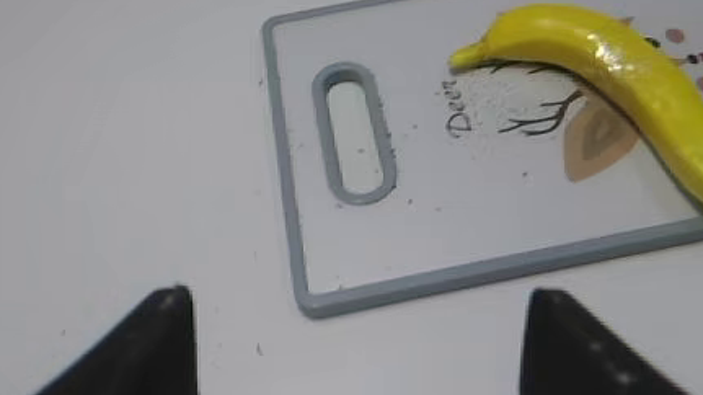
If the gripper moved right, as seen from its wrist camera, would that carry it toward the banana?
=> Yes.
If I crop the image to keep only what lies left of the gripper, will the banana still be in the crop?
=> No.
